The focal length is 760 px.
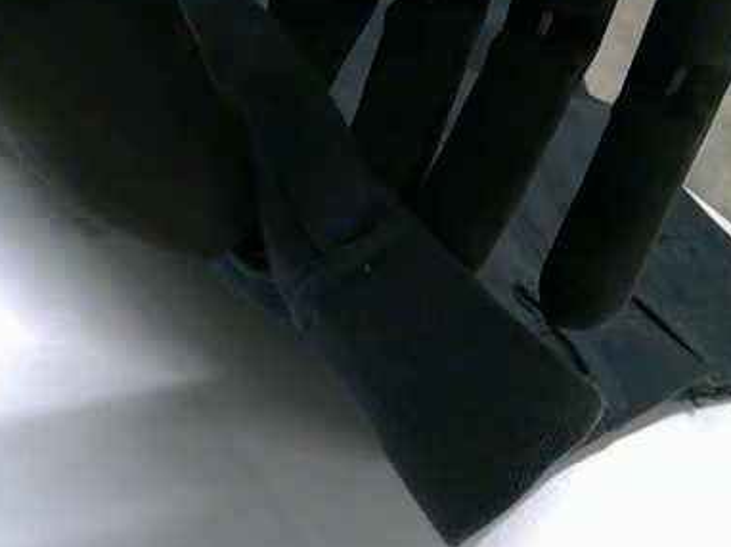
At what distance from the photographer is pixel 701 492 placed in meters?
0.377

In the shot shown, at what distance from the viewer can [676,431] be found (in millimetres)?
400

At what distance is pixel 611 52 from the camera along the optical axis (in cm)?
66.2

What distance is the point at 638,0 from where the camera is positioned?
2.112ft

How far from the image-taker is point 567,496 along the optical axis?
340mm

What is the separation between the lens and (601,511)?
0.343 metres

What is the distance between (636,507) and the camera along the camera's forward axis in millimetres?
353

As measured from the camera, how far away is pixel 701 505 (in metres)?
0.371
